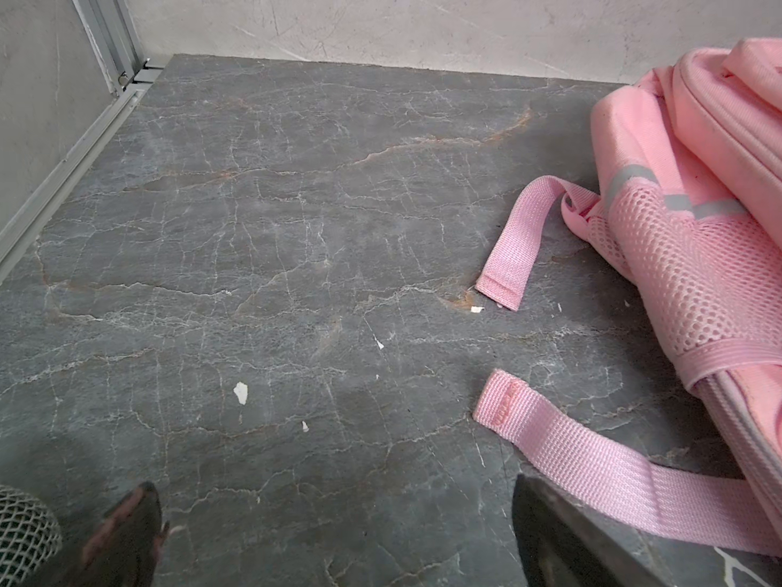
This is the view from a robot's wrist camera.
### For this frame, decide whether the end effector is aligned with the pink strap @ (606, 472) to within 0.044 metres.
No.

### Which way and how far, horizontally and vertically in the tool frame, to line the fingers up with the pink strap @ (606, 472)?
10 centimetres to the right; 2 centimetres down.

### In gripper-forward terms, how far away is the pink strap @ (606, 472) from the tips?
Approx. 3 centimetres.

